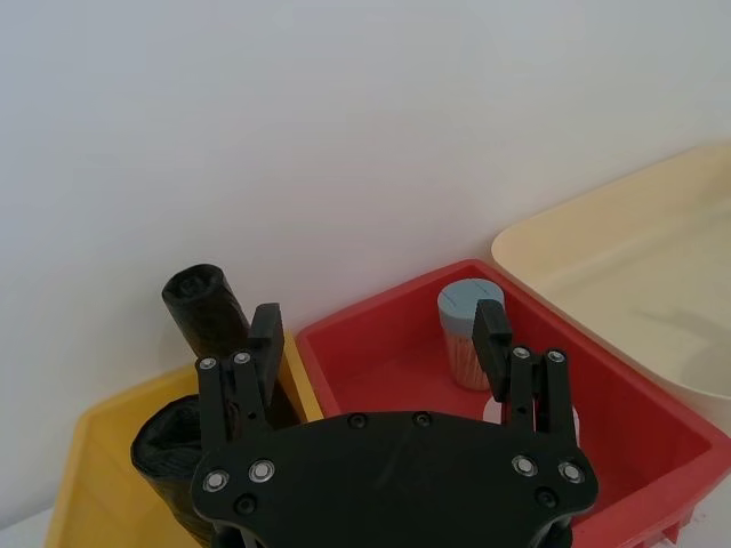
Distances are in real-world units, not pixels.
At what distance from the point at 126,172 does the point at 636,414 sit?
1.174ft

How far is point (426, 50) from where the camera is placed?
1.138ft

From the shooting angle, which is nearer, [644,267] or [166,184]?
[166,184]

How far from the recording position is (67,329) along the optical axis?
32.0 cm

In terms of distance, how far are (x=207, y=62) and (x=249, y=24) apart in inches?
1.48

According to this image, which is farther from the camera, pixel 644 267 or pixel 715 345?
pixel 644 267

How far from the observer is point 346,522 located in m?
0.092

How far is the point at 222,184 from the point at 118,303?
0.378ft

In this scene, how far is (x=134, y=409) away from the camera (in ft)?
1.193

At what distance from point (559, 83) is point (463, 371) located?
269 millimetres

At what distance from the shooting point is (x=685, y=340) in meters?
0.390

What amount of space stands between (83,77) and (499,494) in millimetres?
310

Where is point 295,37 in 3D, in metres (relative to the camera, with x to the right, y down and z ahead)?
(-0.048, -0.165, 0.308)

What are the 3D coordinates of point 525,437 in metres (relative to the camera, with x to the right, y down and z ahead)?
(0.040, 0.040, 0.110)

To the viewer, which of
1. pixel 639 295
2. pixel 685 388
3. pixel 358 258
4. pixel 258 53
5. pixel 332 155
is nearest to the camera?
pixel 685 388

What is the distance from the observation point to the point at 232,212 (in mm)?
334

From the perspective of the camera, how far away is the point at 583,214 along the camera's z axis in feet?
1.517

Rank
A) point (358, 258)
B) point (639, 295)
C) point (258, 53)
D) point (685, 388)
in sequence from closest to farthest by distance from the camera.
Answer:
point (685, 388) → point (258, 53) → point (358, 258) → point (639, 295)

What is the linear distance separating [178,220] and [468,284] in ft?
0.741

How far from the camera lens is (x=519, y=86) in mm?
388

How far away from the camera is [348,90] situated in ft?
1.103

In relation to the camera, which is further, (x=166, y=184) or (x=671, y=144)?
(x=671, y=144)

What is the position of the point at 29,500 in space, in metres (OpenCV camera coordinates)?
(-0.278, 0.186, 0.369)
